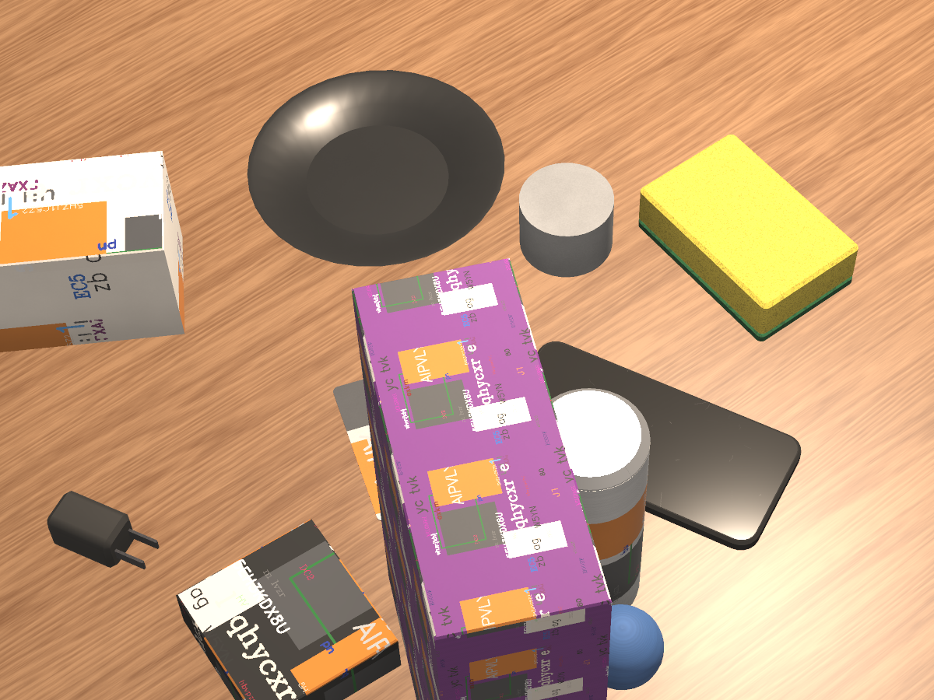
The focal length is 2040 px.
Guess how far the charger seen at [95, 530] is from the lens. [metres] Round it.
1.00
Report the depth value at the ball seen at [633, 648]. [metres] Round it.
0.94
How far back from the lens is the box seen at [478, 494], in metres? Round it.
0.75
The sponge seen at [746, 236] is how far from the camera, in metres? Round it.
1.08
